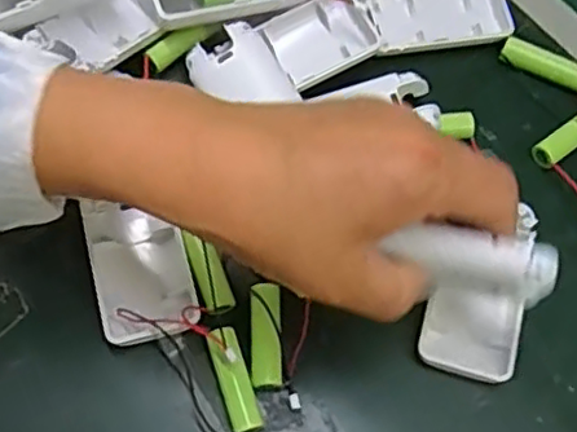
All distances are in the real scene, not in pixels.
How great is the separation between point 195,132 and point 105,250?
138mm

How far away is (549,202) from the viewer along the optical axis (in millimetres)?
410

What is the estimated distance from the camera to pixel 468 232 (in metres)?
0.300

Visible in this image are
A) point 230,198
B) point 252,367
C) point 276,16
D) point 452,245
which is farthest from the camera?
point 276,16

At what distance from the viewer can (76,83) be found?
0.271 m

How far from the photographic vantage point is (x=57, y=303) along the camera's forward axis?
375mm

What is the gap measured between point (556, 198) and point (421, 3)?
139mm

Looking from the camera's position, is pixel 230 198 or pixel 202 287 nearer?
pixel 230 198

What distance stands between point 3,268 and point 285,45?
0.191m

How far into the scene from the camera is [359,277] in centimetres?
27.8

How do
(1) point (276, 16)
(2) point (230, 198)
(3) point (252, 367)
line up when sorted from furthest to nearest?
(1) point (276, 16) > (3) point (252, 367) > (2) point (230, 198)

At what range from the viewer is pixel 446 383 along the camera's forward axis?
366mm

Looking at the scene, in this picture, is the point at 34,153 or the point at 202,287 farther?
the point at 202,287

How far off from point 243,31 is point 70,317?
0.570 ft

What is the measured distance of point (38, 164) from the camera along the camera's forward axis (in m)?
0.265

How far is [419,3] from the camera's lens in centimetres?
45.4

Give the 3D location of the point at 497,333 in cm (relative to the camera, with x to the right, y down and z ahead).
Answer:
(10.2, 5.7, 37.3)

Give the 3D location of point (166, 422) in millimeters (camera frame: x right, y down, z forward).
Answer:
(-57, 97, 358)

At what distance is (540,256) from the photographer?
30.3 cm

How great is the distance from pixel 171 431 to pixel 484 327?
15.8 cm

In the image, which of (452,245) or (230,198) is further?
(452,245)

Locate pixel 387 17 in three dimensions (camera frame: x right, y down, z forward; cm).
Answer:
(5.8, -11.5, 45.1)

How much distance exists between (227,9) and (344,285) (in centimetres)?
20.1
